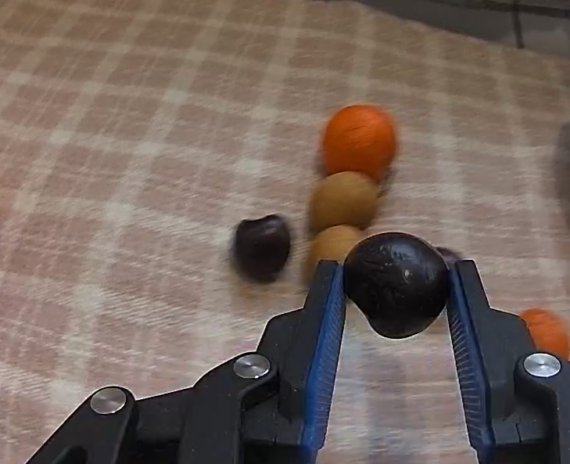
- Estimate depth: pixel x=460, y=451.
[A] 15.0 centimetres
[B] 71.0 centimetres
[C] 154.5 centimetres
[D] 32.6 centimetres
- [A] 15.0 centimetres
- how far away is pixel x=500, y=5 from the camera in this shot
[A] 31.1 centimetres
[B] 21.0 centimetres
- [A] 31.1 centimetres
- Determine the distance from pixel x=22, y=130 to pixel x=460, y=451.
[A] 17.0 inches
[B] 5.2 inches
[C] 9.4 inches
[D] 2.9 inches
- [C] 9.4 inches
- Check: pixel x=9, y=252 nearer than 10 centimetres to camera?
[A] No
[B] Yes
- [A] No
